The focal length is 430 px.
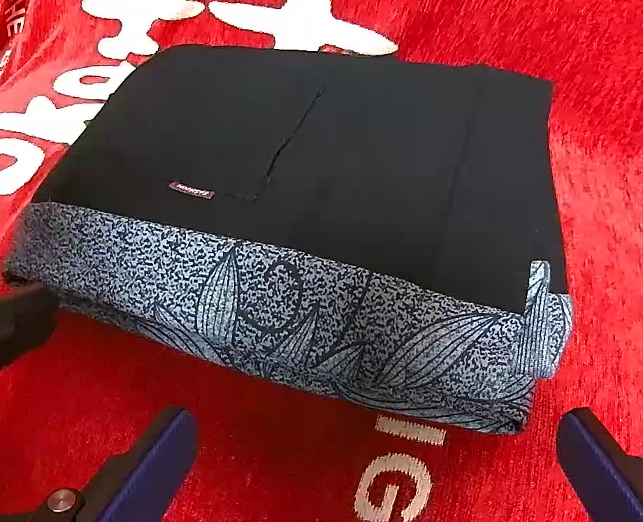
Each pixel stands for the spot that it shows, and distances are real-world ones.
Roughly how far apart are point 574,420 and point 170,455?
4.06 inches

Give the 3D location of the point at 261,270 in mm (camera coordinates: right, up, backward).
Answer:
(-24, -3, -168)

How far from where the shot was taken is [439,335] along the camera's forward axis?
159 mm

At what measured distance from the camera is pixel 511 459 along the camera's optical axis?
189mm

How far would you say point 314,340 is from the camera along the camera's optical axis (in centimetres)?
16.3

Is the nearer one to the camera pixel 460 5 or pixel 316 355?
pixel 316 355

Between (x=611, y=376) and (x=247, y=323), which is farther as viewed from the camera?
(x=611, y=376)

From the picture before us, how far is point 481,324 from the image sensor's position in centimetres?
16.1

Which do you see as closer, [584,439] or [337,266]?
[584,439]

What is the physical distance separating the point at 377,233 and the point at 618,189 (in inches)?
11.70

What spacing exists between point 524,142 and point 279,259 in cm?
14.7

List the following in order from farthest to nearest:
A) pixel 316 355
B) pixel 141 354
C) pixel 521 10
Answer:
pixel 521 10 → pixel 141 354 → pixel 316 355

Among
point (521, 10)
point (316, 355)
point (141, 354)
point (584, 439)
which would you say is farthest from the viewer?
point (521, 10)

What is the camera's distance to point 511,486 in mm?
181

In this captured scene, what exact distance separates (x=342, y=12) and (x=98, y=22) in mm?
283

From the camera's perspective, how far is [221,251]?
6.64 inches

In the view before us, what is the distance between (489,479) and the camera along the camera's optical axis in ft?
0.600

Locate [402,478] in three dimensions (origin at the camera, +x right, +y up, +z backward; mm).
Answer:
(36, -102, -183)

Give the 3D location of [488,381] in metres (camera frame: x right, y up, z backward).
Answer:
(0.064, -0.047, -0.154)

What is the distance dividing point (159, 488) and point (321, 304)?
0.310 feet

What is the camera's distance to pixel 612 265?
0.889 ft

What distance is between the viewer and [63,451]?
6.84 inches

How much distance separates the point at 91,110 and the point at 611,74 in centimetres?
48.8
